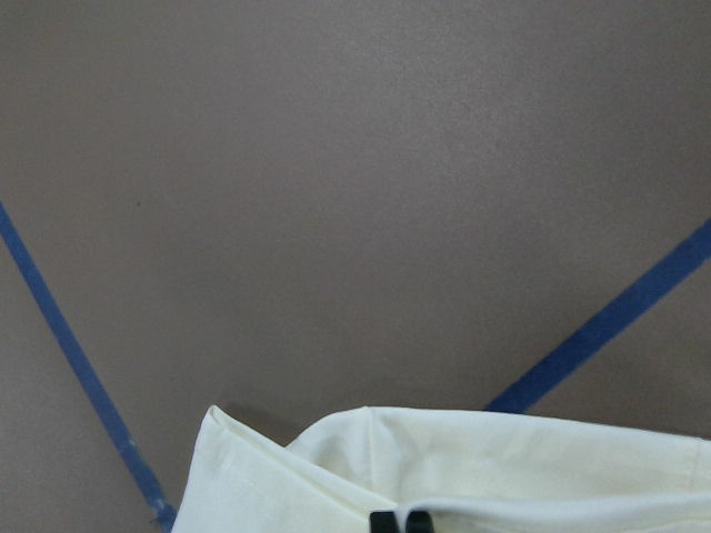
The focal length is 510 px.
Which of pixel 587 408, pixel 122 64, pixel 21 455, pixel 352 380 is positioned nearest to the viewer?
pixel 587 408

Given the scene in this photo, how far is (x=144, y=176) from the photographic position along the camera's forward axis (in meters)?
0.267

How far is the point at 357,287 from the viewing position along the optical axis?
219mm

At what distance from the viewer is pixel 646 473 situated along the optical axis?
16.8cm

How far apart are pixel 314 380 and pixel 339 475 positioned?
0.131 ft

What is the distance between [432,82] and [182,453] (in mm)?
199

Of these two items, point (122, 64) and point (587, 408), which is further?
point (122, 64)

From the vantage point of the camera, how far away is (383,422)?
0.195m

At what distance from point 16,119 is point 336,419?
0.874 ft

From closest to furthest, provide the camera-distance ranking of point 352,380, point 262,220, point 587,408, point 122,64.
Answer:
point 587,408
point 352,380
point 262,220
point 122,64

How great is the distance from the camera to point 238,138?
0.252 m

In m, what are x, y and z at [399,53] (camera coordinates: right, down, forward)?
(0.019, -0.095, 0.231)

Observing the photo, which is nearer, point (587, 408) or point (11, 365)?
point (587, 408)

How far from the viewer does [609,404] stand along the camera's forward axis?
0.180 metres

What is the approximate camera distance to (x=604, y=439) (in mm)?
172

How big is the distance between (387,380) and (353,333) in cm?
2.4

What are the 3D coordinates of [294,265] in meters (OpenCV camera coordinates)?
(-0.028, 0.000, 0.230)

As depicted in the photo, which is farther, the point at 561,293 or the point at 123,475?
the point at 123,475

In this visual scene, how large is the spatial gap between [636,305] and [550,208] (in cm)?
4.7

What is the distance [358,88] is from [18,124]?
0.214 meters

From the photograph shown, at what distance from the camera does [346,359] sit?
0.704 ft

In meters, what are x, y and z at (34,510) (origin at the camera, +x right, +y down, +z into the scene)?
(-0.160, 0.122, 0.253)

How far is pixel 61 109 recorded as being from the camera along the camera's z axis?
0.968 feet
